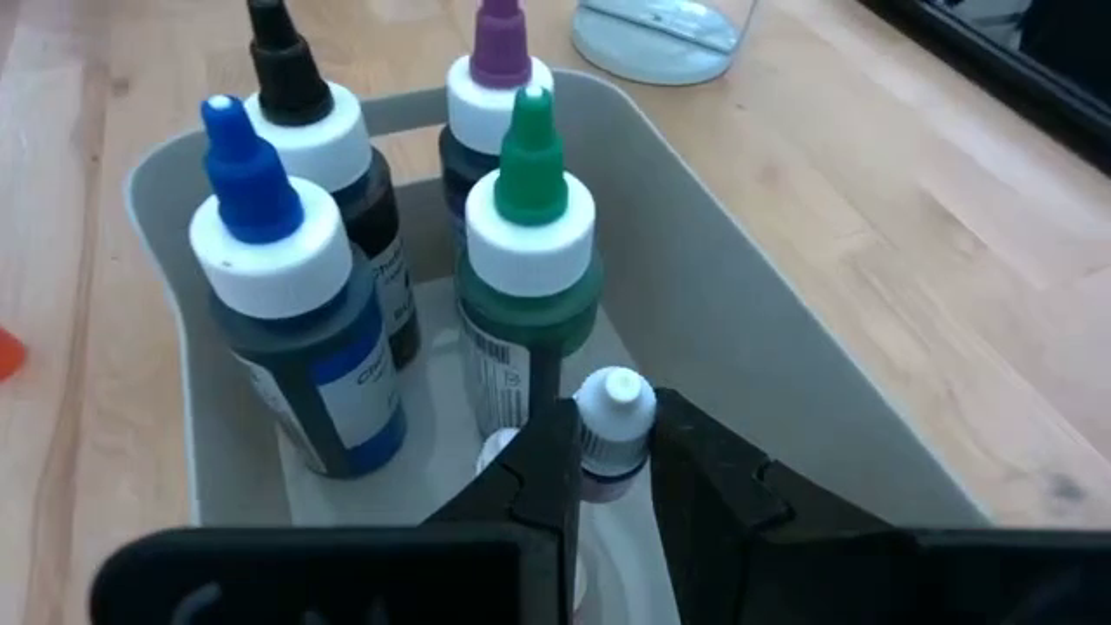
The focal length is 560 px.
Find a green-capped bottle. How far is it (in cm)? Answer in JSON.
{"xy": [530, 266], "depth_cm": 11.5}
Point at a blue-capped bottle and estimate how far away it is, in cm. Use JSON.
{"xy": [287, 271], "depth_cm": 10.4}
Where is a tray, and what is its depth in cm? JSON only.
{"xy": [707, 323], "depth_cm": 16.6}
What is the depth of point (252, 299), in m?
0.106
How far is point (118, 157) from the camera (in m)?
0.257
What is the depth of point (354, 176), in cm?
13.5
